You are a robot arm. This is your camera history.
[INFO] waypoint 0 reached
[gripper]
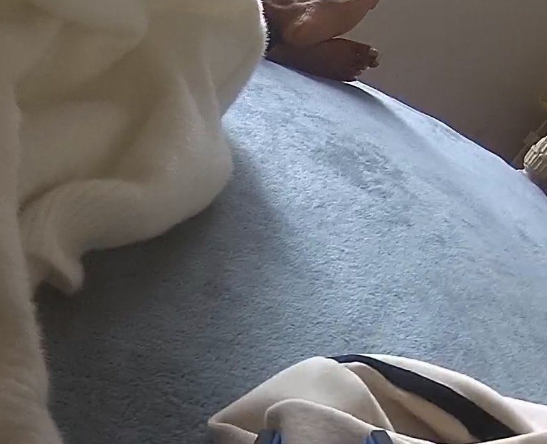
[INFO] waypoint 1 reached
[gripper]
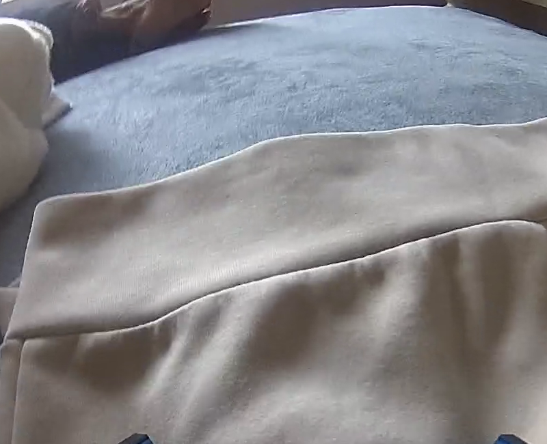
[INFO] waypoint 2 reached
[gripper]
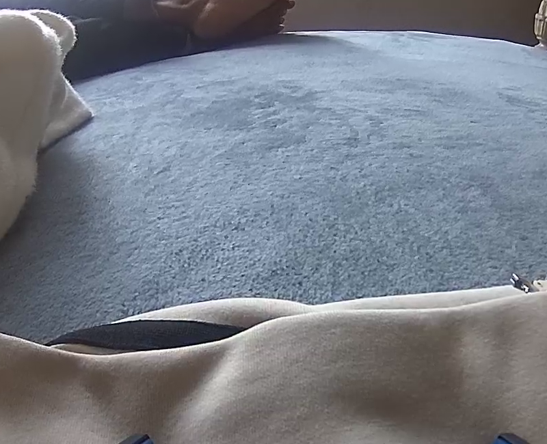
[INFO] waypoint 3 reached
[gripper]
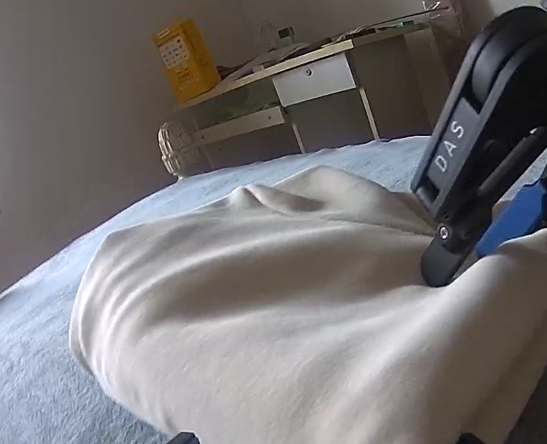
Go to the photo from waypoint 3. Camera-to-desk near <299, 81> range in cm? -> 143.0
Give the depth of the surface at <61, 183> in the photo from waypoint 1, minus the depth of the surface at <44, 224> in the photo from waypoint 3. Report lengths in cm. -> -121.8
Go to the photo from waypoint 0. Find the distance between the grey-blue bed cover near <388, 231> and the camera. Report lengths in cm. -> 41.3
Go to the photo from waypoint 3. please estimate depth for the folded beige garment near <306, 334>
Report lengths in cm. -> 18.3
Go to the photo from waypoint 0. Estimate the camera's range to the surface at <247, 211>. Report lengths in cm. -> 33.3
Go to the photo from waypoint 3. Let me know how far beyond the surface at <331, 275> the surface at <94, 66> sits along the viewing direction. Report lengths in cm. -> 143.1
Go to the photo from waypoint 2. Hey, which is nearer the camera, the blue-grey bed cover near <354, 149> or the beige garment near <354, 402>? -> beige garment
